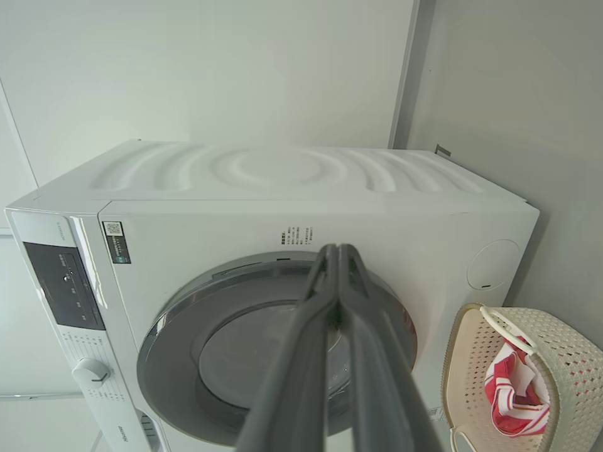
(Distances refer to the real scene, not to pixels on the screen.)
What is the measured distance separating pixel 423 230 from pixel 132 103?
827mm

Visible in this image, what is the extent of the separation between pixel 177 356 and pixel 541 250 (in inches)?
24.54

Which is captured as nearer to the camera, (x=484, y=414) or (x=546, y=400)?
(x=546, y=400)

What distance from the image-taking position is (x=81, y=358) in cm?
49.9

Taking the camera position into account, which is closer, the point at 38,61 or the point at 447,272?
the point at 447,272

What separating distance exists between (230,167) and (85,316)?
0.328 metres

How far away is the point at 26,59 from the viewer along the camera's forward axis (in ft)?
2.666

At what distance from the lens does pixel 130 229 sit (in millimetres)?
409

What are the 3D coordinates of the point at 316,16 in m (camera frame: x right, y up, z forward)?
(0.040, 0.534, 0.816)

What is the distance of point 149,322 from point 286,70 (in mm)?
717

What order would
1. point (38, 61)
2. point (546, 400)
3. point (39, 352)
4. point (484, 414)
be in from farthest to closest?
point (39, 352) → point (38, 61) → point (484, 414) → point (546, 400)

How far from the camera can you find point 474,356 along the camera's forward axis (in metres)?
0.500

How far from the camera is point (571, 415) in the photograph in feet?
1.016

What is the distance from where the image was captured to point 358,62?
34.17 inches

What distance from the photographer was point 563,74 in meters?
0.487

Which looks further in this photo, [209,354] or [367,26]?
[367,26]

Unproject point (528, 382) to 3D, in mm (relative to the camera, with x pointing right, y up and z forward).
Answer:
(339, -234, 411)

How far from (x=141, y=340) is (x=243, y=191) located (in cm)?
27.6

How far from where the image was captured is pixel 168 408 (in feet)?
1.614

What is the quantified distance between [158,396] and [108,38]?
2.724ft

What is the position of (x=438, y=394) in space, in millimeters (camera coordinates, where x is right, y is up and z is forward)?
(279, -343, 579)

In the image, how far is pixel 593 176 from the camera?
41.6 centimetres

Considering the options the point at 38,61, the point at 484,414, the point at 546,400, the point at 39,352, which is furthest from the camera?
the point at 39,352
